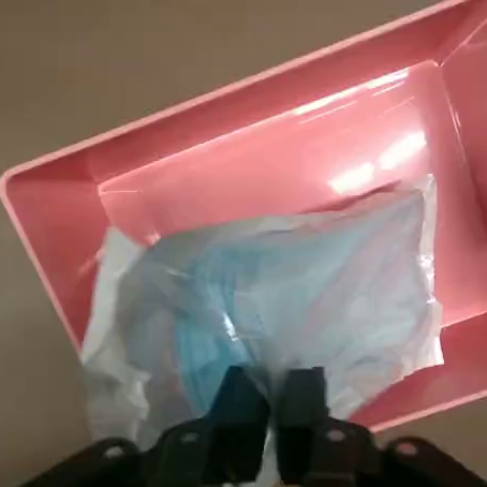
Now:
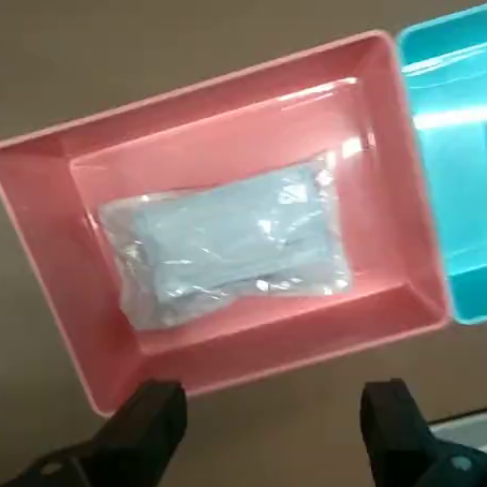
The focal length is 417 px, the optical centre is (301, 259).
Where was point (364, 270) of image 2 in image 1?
[450, 297]
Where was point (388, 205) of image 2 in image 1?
[480, 214]
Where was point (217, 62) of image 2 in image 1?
[266, 56]
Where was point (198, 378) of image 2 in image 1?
hidden
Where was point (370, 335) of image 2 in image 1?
[482, 379]
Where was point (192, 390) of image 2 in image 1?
hidden
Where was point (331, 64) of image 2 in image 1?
[415, 43]
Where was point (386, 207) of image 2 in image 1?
[478, 216]
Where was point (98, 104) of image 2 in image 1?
[127, 117]
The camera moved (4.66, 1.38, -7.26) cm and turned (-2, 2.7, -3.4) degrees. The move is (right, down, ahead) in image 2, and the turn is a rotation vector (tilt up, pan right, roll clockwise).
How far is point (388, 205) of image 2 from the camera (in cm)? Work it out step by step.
In image 1: (480, 214)
Lens distortion: small
Without the rotation = (480, 214) rotated by (2, -2.7, 3.4) degrees = (461, 210)
Parallax in x = 461 - 388 = 73 px
Pixels from centre = 461 - 301 = 160 px
Depth = (focal length · move right - pixels from centre · move ahead) / parallax = (417 · 4.66 - 160 · (-7.26)) / 73 = (1943.22 - (-1161.6)) / 73 = 3104.82 / 73 = 42.5 cm
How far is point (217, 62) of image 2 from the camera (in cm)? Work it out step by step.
In image 1: (266, 56)
Lens distortion: small
Without the rotation = (266, 56) rotated by (2, -2.7, 3.4) degrees = (258, 34)
Parallax in x = 258 - 217 = 41 px
Pixels from centre = 258 - 301 = -43 px
Depth = (focal length · move right - pixels from centre · move ahead) / parallax = (417 · 4.66 - (-43) · (-7.26)) / 41 = (1943.22 - 312.18) / 41 = 1631.04 / 41 = 39.8 cm
